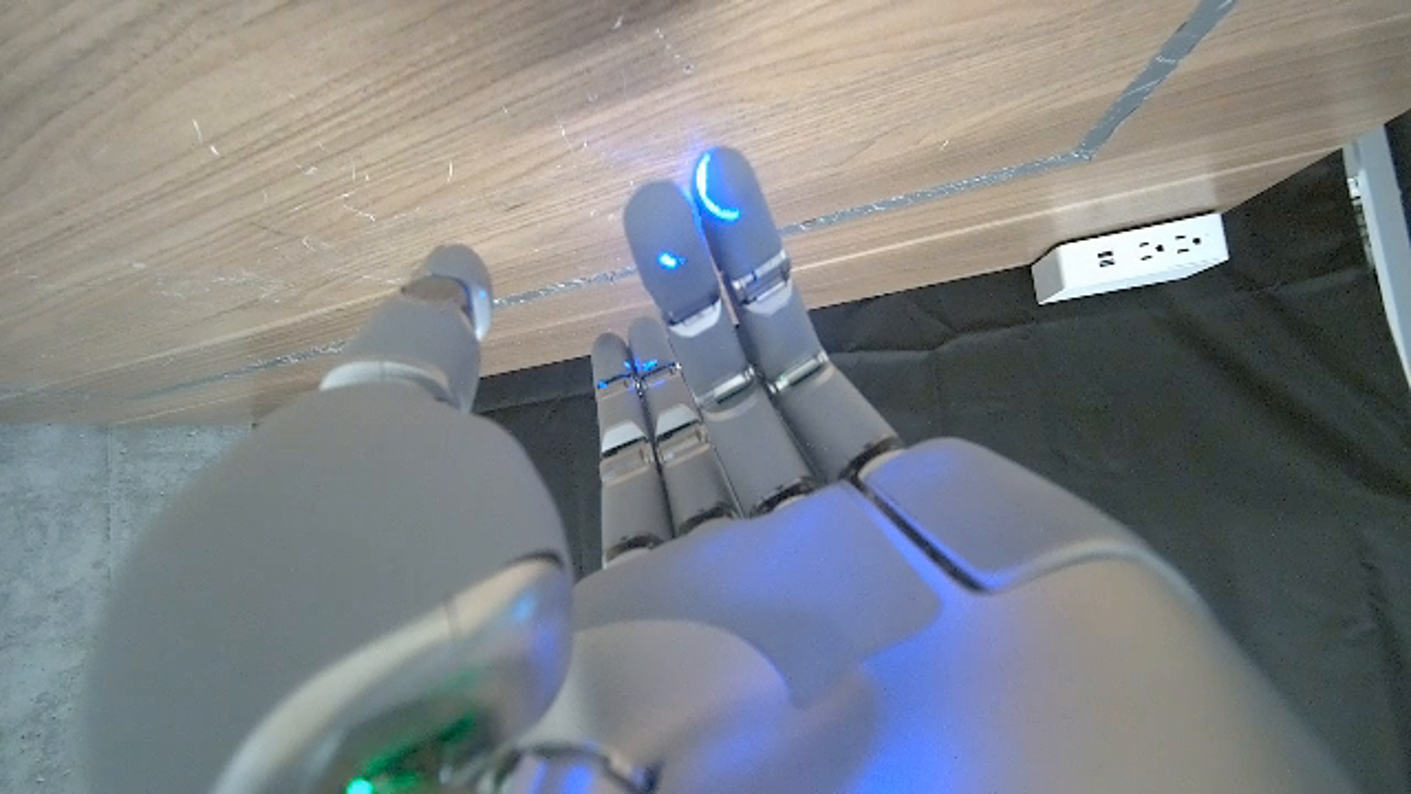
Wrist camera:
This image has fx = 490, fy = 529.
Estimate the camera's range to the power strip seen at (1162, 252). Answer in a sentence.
The power strip seen at (1162, 252) appears at a camera distance of 48 cm.
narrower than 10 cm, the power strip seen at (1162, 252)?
yes
